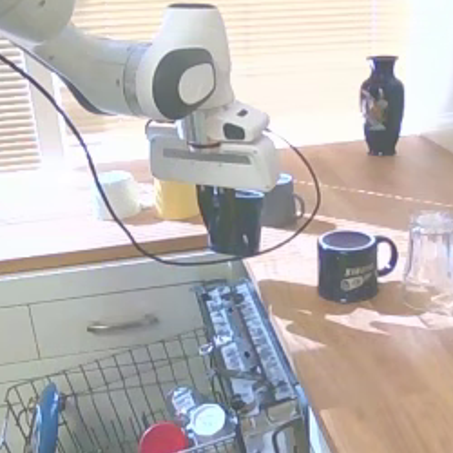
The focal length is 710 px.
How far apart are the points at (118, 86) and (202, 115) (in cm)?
12.6
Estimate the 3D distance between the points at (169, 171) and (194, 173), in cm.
4.3
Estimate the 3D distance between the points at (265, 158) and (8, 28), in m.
0.392
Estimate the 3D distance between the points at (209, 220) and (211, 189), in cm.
5.1
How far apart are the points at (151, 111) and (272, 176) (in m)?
0.206
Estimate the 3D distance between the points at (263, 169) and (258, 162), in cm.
1.3
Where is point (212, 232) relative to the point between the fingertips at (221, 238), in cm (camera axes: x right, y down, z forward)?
-1.3, -0.8, -1.3
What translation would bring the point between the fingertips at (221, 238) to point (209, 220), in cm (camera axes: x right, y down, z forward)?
-1.8, -2.7, -2.2
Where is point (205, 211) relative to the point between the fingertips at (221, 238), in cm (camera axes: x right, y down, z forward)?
-2.3, -4.0, -2.8
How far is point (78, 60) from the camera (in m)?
0.884
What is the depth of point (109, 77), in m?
0.881
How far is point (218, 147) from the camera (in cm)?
99.7
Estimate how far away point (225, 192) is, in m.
1.041
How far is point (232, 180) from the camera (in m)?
1.015
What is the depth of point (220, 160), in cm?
101.1
